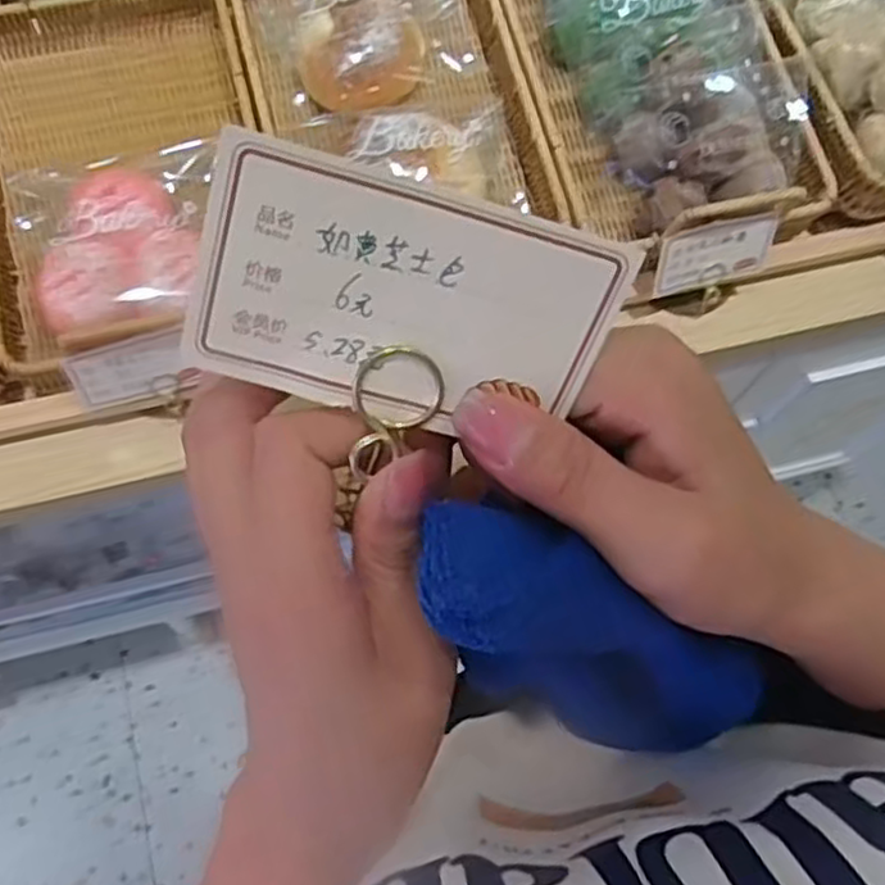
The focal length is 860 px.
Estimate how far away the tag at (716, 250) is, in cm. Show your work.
Endpoints: (651, 298), (779, 215)
Real span ~ 11.0 cm
Span in pixels = sqrt((779 - 651)**2 + (298 - 215)**2) = 153 px
Depth = focal length * real span / span in pixels = 860 * 11.0 / 153 = 61.8 cm
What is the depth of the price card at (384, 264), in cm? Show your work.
Endpoints: (199, 244), (595, 359)
Real span ~ 8.9 cm
Span in pixels = sqrt((595 - 199)**2 + (359 - 244)**2) = 412 px
Depth = focal length * real span / span in pixels = 860 * 8.9 / 412 = 18.6 cm
